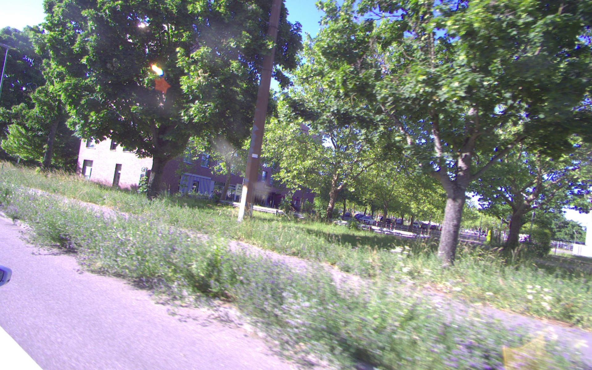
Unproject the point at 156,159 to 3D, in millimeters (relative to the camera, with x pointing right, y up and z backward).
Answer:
(-6267, 1456, -13563)

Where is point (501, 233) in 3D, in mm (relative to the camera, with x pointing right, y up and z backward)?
(19126, -3623, -28551)

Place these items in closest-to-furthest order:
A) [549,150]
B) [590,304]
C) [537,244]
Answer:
[590,304]
[549,150]
[537,244]

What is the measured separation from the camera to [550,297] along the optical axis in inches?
214

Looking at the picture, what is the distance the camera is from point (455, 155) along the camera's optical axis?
343 inches

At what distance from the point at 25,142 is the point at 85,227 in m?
51.0

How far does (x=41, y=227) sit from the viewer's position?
567cm

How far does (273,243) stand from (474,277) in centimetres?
471

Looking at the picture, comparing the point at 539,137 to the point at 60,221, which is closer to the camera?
the point at 60,221

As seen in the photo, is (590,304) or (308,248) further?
(308,248)

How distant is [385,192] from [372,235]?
14067 millimetres

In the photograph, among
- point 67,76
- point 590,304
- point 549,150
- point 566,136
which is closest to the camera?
point 590,304

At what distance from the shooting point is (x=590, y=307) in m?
5.07

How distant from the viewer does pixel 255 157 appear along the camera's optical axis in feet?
35.3

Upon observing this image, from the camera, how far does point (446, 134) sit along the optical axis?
8062 millimetres

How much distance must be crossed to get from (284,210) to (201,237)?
52.3 ft

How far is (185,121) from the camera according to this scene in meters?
10.3

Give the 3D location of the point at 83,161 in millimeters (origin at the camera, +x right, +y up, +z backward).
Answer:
(-29837, 4324, -42406)

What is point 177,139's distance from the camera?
1298cm

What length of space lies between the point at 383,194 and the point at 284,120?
83.6 ft

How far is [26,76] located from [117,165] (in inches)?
626

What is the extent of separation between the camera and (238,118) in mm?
11535
